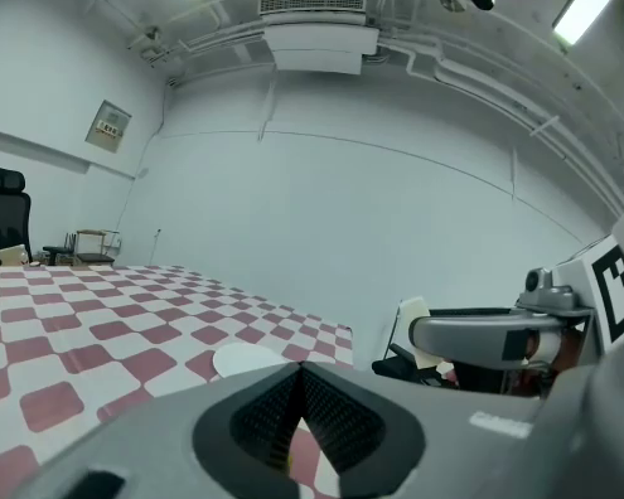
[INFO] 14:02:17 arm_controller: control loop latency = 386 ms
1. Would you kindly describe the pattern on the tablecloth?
It has a checkered pattern of pinkish-red and white squares.
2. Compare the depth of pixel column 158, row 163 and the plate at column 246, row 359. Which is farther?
Farther: pixel column 158, row 163
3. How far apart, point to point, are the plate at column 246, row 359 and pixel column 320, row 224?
It's about 1.36 metres.
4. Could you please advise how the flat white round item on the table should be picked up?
Grip it gently by the rim.
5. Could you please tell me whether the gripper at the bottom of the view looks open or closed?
The gripper's fingers look closed, as their tips appear to meet.
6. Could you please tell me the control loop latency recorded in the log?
386 ms
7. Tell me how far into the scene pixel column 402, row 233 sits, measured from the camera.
Approximately 1.52 metres.
